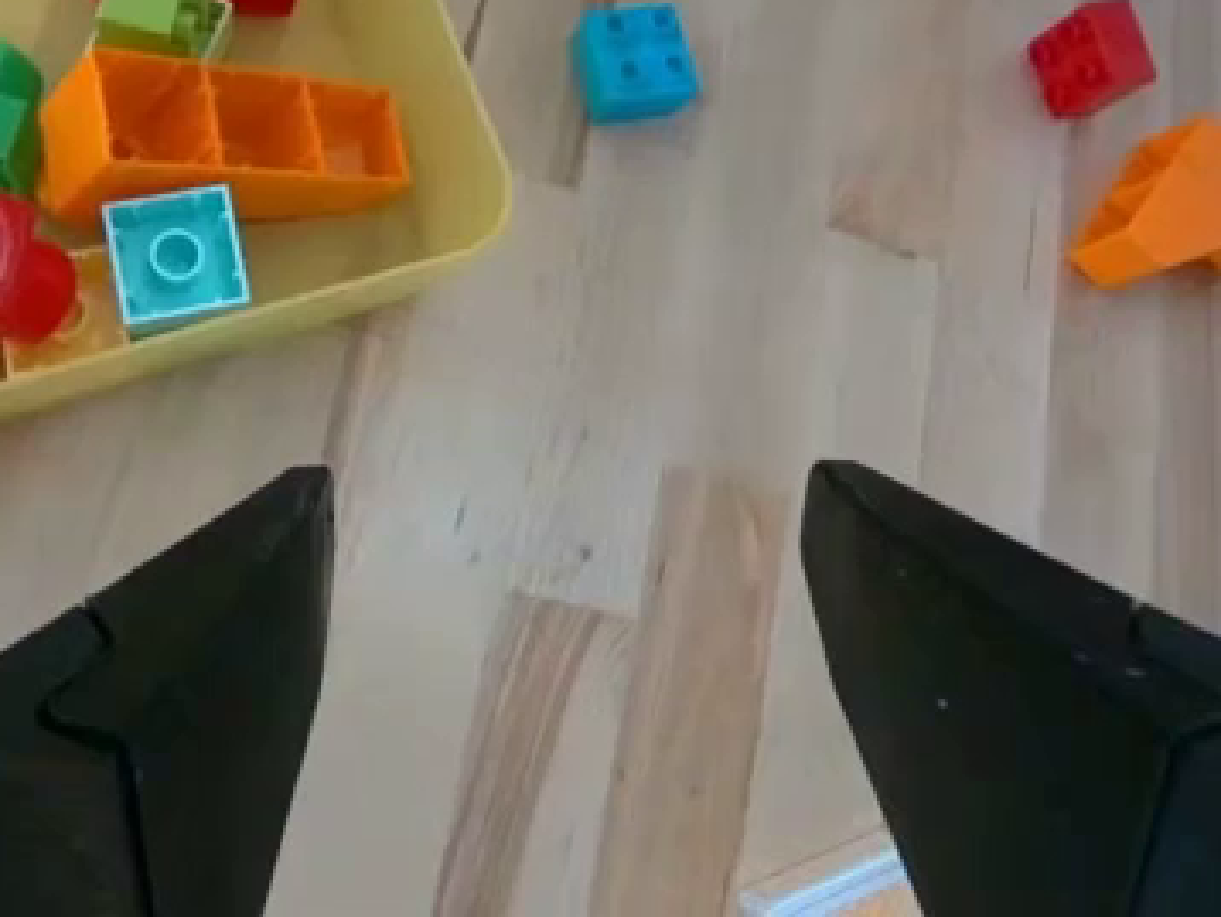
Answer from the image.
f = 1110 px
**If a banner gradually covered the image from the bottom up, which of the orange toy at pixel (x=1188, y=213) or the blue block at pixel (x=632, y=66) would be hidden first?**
the orange toy

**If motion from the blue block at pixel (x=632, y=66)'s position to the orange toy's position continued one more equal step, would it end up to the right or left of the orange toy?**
right

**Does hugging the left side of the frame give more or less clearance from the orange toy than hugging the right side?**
more

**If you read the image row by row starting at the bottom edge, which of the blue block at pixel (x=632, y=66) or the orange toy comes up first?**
the orange toy

